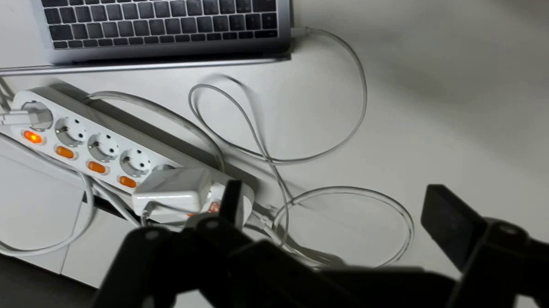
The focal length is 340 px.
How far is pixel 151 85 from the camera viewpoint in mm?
436

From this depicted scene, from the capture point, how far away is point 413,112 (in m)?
0.433

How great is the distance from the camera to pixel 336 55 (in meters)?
0.411

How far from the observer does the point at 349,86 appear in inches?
16.70

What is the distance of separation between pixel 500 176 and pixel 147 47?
49.0cm

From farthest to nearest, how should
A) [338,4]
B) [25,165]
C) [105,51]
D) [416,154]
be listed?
[25,165]
[416,154]
[105,51]
[338,4]

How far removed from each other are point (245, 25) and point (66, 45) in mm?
223

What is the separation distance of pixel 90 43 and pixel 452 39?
434mm

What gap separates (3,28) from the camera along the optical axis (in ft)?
1.374

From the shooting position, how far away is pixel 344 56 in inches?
16.17

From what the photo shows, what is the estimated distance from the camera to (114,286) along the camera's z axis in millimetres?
85

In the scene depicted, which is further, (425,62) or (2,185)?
(2,185)

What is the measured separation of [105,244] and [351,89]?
0.443 metres

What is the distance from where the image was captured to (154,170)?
419 millimetres

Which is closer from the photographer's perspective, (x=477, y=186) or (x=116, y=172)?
(x=116, y=172)

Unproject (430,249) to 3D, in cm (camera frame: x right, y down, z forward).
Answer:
(23.5, 14.5, 51.0)

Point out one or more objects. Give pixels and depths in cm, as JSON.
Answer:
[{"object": "white power strip", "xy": [109, 136], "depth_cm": 43.1}, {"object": "lid", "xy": [137, 68], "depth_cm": 41.5}, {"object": "plugged-in charger", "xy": [173, 189], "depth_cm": 36.0}]

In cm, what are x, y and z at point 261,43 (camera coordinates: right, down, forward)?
(-1.6, -13.2, 40.3)
